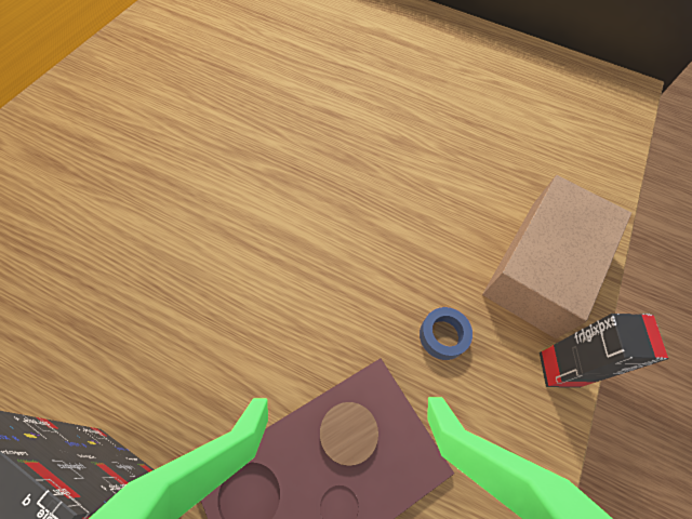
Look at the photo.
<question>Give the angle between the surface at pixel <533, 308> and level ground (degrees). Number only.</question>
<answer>90</answer>
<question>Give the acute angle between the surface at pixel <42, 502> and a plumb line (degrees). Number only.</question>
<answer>90</answer>
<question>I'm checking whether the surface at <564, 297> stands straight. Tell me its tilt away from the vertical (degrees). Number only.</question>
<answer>90</answer>
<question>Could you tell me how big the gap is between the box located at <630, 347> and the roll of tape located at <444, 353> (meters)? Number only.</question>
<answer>0.08</answer>
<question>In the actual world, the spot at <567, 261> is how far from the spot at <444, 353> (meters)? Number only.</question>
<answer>0.15</answer>
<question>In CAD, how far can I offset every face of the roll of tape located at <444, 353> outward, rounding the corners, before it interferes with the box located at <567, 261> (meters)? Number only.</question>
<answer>0.04</answer>
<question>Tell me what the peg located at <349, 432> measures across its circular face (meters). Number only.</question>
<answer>0.05</answer>
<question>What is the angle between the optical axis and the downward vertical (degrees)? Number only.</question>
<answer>27</answer>
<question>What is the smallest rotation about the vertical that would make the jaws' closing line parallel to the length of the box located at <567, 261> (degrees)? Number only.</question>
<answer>56</answer>
